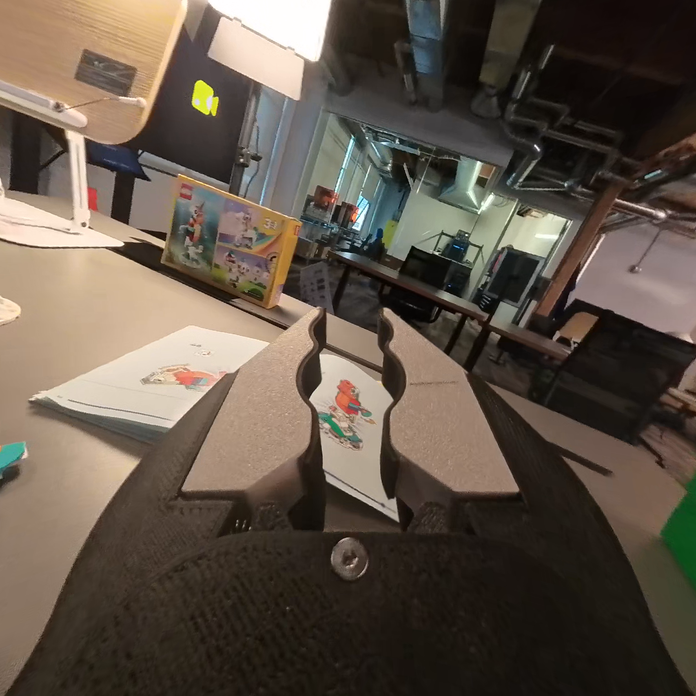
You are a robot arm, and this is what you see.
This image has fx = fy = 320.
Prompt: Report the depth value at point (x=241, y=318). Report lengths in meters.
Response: about 0.428 m

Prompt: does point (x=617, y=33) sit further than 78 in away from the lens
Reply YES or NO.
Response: YES

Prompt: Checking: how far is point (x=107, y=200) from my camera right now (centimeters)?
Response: about 265.9 cm

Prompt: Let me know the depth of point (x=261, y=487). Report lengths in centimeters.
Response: about 6.6 cm

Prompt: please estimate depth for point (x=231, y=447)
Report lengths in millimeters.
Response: about 74 mm

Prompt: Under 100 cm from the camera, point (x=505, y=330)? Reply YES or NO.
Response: NO

